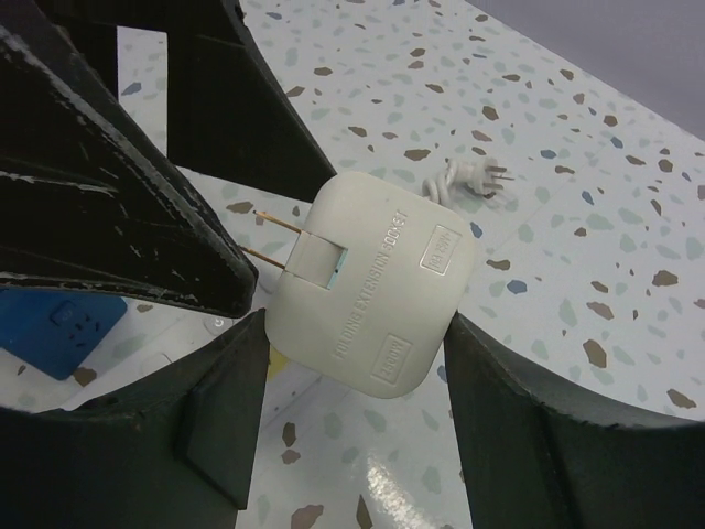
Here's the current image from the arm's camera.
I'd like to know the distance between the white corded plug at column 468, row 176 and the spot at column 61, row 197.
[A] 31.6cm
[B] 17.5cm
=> A
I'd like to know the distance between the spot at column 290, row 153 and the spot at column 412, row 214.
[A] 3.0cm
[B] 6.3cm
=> B
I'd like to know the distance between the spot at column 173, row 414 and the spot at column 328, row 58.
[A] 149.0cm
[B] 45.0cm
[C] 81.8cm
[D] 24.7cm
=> B
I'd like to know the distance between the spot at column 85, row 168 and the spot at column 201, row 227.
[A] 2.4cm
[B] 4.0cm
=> A
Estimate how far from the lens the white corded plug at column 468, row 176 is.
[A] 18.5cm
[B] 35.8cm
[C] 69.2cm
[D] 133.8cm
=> B
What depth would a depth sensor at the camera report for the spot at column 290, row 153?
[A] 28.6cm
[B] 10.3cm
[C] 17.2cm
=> C
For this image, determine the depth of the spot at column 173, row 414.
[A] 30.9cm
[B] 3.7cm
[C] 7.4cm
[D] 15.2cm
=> C
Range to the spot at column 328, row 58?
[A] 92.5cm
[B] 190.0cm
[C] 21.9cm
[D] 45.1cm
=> D
